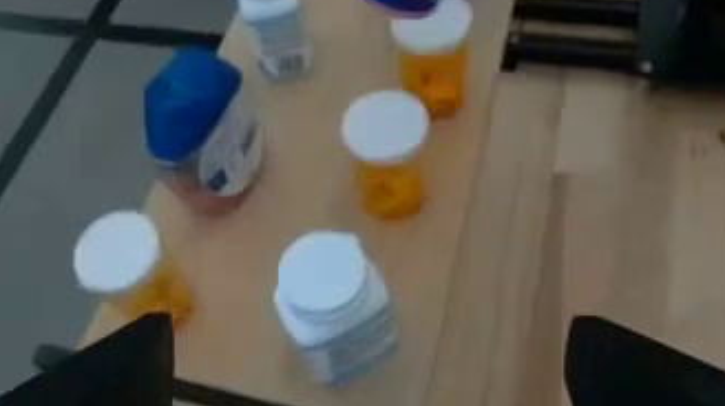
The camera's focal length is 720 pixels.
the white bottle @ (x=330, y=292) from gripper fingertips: 0.195 metres
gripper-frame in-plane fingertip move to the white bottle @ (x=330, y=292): 0.006 metres to the left / 0.074 metres down
